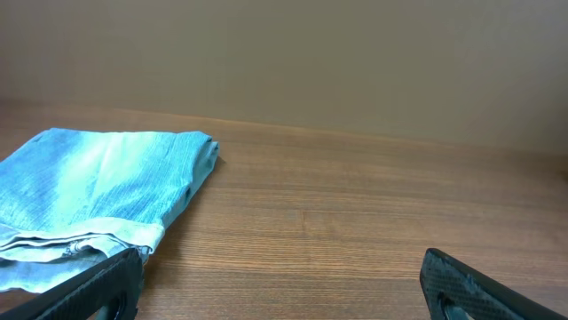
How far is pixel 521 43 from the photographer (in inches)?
22.06

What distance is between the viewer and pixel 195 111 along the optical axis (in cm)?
60.4

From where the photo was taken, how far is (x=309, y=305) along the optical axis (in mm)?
271

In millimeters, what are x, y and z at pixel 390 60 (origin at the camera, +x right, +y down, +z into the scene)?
(209, -198, 566)

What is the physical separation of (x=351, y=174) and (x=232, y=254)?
0.256 metres

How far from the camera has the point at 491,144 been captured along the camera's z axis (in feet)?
2.263

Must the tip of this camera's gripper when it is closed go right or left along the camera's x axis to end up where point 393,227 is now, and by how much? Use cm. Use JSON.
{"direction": "right", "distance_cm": 14.7}

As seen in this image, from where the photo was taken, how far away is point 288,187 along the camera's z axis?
0.431m

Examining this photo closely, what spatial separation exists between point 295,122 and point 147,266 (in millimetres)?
426

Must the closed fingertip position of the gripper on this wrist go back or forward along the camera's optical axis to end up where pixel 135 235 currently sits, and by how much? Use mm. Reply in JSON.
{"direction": "forward", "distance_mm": 158}

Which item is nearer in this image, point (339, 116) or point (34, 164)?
point (34, 164)

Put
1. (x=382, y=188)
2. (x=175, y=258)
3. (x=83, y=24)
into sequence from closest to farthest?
(x=175, y=258)
(x=382, y=188)
(x=83, y=24)

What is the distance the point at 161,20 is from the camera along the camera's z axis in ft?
1.672

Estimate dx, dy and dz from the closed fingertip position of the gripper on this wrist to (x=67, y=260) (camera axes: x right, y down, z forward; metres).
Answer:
(-0.180, 0.049, 0.141)

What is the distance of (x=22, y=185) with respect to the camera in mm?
318

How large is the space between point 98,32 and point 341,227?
53.7 cm

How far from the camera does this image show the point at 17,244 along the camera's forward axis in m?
0.239

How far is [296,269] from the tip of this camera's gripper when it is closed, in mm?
224

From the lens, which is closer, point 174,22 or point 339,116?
point 174,22

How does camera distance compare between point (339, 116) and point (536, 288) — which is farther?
point (339, 116)

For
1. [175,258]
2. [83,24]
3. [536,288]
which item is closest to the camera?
[175,258]

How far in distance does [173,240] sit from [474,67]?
0.639m

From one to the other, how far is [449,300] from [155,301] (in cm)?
24.9

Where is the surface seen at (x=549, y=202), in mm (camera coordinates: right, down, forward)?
(471, 74, 507)

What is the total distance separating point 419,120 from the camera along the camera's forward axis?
2.110ft

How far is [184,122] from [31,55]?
297mm

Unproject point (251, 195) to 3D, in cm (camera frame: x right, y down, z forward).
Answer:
(-4.6, 4.8, 40.1)
